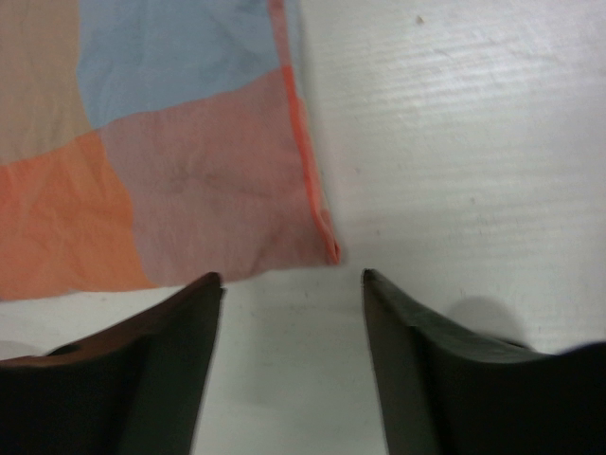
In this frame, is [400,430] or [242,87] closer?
[400,430]

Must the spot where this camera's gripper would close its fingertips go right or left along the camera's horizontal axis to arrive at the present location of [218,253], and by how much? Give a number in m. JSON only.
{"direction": "left", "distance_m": 0.034}

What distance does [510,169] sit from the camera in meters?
0.150

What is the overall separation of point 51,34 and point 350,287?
192 millimetres

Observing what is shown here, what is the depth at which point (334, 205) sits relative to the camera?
0.560 feet

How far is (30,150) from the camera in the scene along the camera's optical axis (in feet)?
0.653

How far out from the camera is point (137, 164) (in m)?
0.178

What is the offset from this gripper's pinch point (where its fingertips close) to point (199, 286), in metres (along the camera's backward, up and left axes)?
(0.025, 0.000, 0.030)

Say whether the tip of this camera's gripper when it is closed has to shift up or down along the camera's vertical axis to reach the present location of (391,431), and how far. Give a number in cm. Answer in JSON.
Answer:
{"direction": "down", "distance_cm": 3.9}

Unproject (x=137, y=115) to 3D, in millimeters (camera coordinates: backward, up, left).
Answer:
(-174, 54, 78)

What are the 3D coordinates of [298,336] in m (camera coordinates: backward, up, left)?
(-0.186, -0.052, 0.003)

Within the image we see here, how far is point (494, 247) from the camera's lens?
0.156m

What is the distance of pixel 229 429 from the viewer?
20.6cm

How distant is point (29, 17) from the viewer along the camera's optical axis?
7.25 inches

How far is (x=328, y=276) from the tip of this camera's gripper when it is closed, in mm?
32

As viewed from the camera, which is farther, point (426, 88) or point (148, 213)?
point (148, 213)

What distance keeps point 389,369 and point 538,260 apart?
0.089 metres

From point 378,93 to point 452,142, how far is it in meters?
0.037

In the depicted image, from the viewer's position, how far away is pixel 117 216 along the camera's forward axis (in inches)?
7.45

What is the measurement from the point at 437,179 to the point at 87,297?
20.1cm

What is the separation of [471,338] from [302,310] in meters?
0.111

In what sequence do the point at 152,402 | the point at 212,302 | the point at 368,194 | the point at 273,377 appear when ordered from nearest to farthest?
the point at 152,402 → the point at 212,302 → the point at 368,194 → the point at 273,377

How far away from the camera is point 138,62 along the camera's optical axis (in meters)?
0.169

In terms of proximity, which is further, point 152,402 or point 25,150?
point 25,150

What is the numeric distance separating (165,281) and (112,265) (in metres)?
0.034

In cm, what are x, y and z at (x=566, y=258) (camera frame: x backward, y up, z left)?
(-15.0, -1.1, -10.6)

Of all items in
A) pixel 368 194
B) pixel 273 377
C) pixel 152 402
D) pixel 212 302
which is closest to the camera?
pixel 152 402
